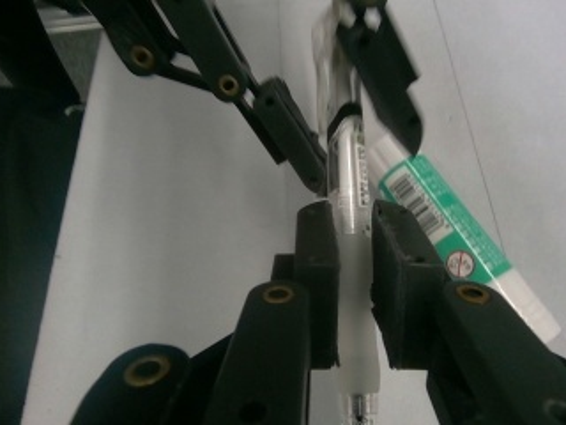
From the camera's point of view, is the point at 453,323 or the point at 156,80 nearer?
the point at 453,323

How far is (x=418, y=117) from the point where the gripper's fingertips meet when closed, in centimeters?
4.1

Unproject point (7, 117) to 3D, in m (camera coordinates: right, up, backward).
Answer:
(-0.220, 0.076, -0.328)

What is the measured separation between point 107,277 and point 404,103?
0.15 m

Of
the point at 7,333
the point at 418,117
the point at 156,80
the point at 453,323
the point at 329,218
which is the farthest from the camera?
the point at 7,333

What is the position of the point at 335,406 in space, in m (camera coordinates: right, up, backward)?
(0.019, -0.069, -0.136)

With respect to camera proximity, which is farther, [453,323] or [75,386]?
[75,386]

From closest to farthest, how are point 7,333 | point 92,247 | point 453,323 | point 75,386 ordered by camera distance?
point 453,323, point 75,386, point 92,247, point 7,333

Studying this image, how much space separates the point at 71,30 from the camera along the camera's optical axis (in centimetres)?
121.6

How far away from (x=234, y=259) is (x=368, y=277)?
0.311 feet

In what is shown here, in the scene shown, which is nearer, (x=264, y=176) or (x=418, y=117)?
(x=418, y=117)

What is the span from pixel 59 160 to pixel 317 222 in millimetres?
293

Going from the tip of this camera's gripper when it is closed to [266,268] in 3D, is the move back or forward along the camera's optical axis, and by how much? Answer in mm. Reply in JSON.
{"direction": "forward", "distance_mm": 59}

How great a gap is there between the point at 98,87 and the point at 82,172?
5.4cm

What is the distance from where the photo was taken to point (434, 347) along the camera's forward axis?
7.0cm

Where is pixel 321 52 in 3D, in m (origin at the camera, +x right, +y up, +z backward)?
(0.010, 0.040, -0.096)

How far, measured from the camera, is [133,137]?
20.7cm

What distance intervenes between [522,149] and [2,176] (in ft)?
1.14

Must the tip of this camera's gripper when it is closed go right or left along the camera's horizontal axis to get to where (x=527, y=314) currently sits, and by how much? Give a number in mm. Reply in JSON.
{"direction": "right", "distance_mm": 64}

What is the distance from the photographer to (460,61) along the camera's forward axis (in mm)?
200

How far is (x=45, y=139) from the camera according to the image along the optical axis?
0.32 meters

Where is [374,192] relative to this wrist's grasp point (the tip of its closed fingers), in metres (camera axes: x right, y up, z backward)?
(0.022, 0.015, -0.057)

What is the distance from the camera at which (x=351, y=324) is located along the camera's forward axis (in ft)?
0.29

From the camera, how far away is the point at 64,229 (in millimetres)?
191

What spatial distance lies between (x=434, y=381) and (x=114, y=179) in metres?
0.18

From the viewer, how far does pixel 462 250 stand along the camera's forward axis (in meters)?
0.14

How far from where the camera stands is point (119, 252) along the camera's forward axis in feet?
0.60
